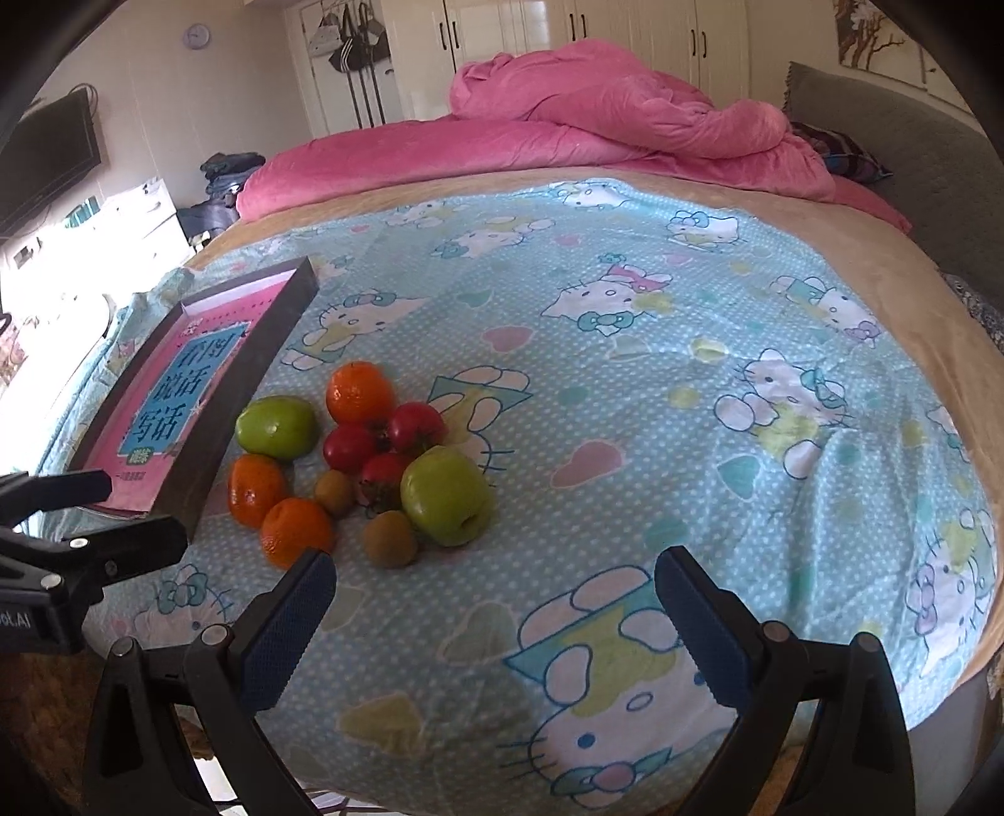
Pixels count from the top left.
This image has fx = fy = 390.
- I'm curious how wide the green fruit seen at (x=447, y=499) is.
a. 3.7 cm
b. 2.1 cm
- a
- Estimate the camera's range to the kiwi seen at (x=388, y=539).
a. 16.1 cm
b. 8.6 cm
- a
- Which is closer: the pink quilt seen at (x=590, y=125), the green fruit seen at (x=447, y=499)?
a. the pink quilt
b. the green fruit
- b
